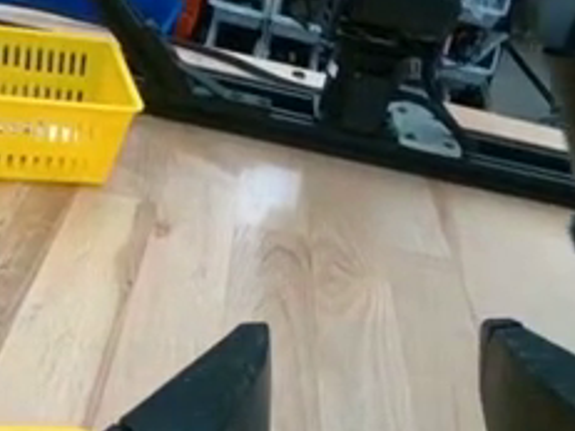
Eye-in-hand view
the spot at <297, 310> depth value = 0.42 metres
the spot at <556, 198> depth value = 0.62 metres
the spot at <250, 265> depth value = 0.44 metres
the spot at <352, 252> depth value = 0.48 metres
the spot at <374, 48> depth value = 0.58 metres
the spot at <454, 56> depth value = 2.20 metres
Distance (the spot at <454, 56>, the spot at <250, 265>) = 1.88 metres
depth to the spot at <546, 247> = 0.55 metres
